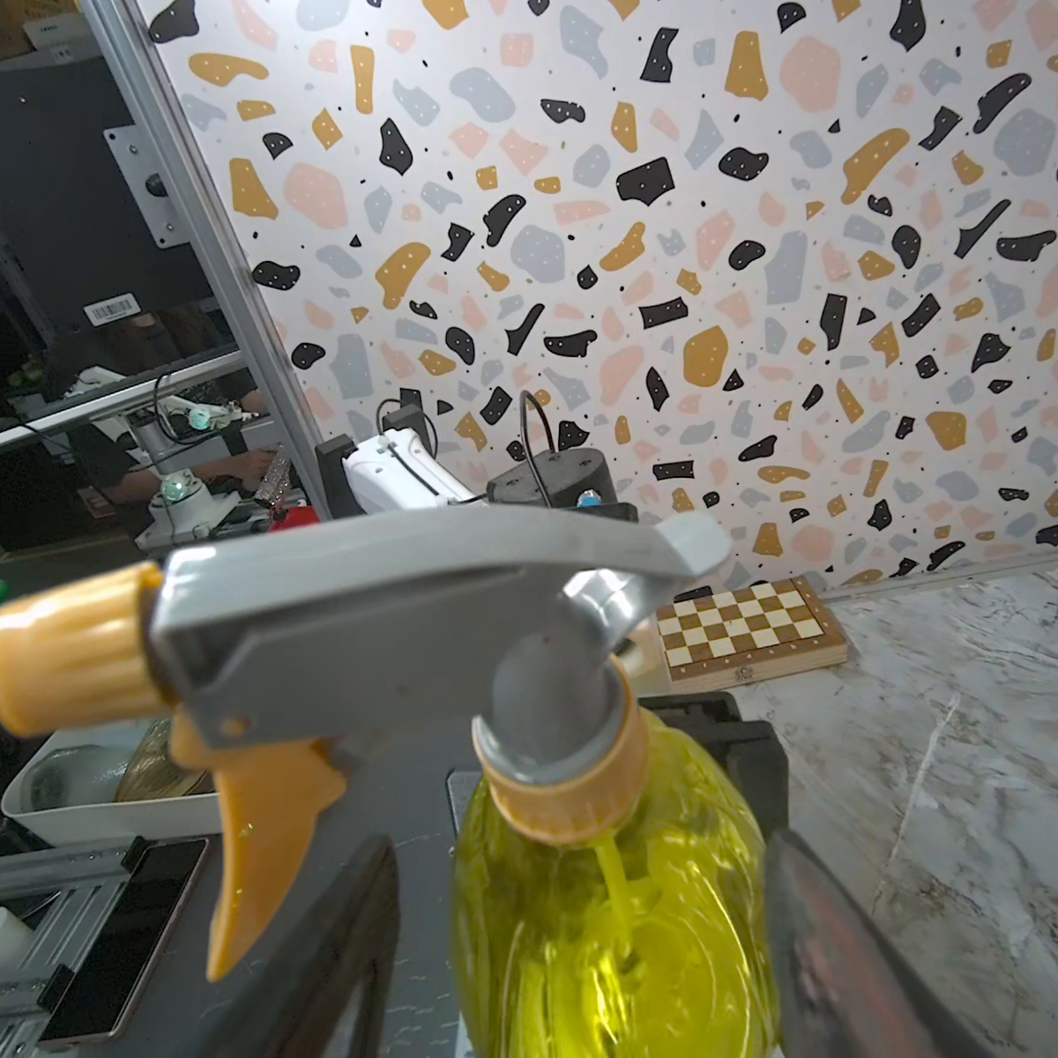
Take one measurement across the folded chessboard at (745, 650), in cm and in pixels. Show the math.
True size ~ 11.6 cm
Edge pixels: (737, 591), (750, 683)
Size in pixels = sqrt((750 - 737)**2 + (683 - 591)**2) = 93 px
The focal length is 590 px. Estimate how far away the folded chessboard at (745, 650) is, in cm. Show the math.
Distance from the camera = focal length * true size / size in pixels = 590 * 11.6 / 93 = 73.6 cm
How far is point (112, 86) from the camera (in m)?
0.625
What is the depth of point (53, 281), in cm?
65.6
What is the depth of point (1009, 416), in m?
0.732
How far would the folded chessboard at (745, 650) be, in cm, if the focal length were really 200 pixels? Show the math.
Distance from the camera = focal length * true size / size in pixels = 200 * 11.6 / 93 = 24.9 cm
